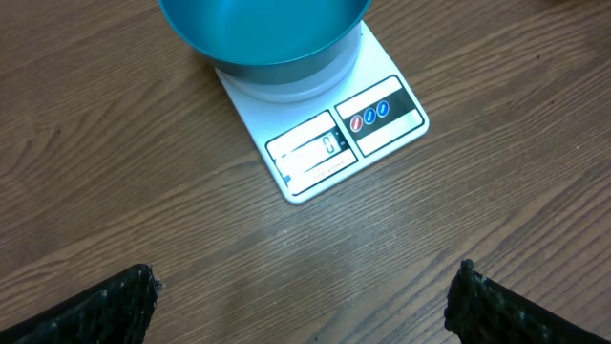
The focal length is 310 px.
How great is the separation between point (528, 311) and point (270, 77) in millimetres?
218

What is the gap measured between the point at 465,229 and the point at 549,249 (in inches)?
2.89

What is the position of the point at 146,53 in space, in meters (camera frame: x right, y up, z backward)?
(-0.173, 0.128, -0.333)

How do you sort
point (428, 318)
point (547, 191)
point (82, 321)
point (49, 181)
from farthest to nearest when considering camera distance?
point (49, 181) > point (547, 191) > point (428, 318) > point (82, 321)

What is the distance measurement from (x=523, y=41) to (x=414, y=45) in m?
0.113

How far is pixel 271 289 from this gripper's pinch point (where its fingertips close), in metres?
0.190

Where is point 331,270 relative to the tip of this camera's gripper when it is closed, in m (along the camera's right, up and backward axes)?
(0.023, -0.053, -0.177)

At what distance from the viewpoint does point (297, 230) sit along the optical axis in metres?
0.282

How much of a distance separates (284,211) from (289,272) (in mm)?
54

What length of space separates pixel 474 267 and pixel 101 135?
377 mm

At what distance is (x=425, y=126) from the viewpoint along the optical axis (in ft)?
0.938

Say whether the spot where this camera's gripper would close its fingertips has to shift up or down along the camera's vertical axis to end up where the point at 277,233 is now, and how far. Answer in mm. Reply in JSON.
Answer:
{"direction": "down", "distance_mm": 22}

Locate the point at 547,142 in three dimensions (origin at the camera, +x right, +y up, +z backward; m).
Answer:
(0.230, 0.028, -0.293)

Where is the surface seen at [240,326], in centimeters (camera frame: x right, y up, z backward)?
(-5.7, -13.1, -26.4)

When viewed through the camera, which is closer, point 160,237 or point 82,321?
point 82,321

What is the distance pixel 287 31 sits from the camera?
0.953 ft

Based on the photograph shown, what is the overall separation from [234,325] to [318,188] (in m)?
0.138

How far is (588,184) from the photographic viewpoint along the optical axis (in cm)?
28.2

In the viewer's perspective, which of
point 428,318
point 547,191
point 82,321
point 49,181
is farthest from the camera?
point 49,181

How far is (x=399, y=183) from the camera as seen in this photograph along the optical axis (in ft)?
0.947

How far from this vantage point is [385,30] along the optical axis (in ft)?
1.079

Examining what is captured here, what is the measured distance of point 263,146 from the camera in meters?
0.279

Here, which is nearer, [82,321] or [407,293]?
[82,321]

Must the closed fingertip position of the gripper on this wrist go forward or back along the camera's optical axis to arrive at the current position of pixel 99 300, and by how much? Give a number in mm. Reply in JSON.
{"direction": "back", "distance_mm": 24}

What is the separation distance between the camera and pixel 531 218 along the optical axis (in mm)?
277

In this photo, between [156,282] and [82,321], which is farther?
[156,282]

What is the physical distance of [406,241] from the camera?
0.906 ft
